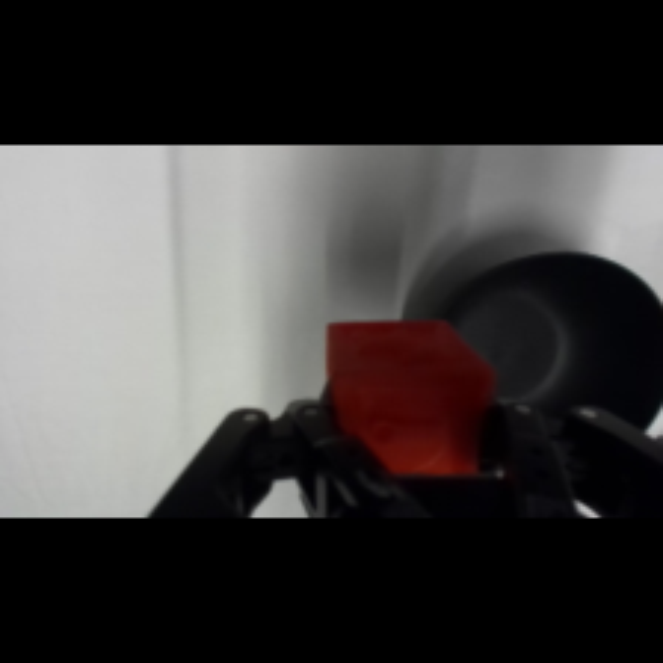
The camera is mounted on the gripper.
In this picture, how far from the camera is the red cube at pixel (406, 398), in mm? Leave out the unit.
117
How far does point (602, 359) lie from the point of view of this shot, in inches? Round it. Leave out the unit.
11
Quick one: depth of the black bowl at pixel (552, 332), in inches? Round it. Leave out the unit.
12
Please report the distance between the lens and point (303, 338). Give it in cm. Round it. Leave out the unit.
31
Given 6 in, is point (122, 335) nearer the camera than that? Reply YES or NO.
NO
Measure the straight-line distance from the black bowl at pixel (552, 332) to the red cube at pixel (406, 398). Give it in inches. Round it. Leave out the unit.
9
